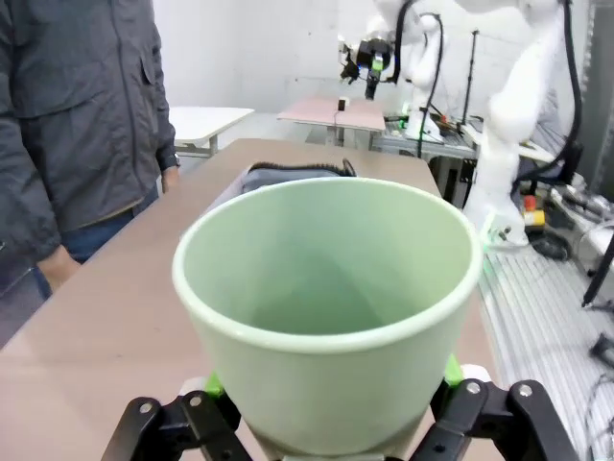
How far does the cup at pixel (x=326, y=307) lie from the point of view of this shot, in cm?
Maybe 14.0 cm.

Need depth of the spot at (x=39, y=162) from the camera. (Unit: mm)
Around 438 mm.

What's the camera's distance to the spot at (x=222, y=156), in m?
It's roughly 0.895 m from the lens.

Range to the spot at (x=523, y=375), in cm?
Estimated at 48.7 cm.

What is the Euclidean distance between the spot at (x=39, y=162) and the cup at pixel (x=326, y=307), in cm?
Around 55.4 cm, point to point.

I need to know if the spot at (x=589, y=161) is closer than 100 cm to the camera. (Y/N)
N

